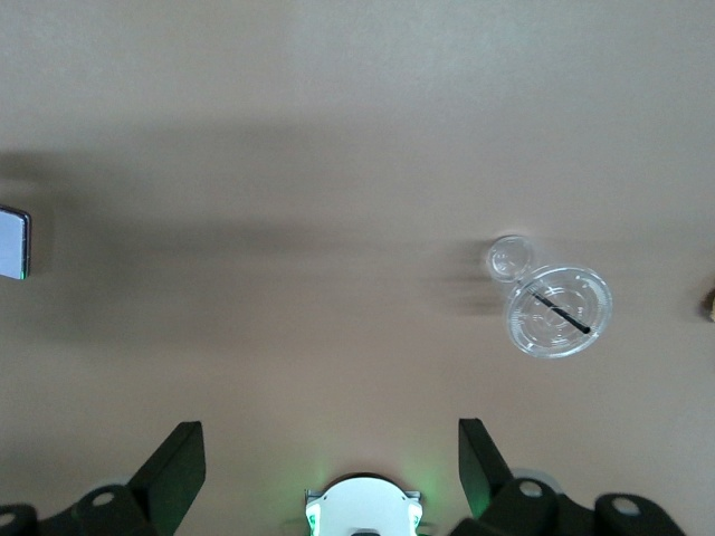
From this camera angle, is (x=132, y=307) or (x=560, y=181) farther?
(x=132, y=307)

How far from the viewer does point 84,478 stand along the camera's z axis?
2.216 ft

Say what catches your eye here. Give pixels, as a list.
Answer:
- smaller clear cup (511, 257)

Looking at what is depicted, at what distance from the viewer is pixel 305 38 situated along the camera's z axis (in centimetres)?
43.4

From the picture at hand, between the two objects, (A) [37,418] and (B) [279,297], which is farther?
(A) [37,418]

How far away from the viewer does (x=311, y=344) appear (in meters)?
0.579

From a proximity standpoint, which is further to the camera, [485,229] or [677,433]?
[677,433]

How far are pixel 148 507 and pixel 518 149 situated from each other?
1.566 feet

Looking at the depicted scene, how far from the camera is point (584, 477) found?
2.244 ft

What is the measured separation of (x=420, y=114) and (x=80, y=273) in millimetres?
452

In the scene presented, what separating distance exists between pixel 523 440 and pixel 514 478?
61.1cm

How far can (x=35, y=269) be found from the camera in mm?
531

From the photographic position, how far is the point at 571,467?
2.214 feet

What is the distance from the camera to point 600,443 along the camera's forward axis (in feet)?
2.153

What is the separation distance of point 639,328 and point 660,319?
1.13 inches

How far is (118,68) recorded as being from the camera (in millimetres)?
443

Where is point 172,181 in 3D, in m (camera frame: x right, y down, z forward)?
(-0.213, -0.101, 0.490)

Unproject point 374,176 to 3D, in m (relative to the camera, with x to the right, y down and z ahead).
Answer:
(0.017, -0.105, 0.491)
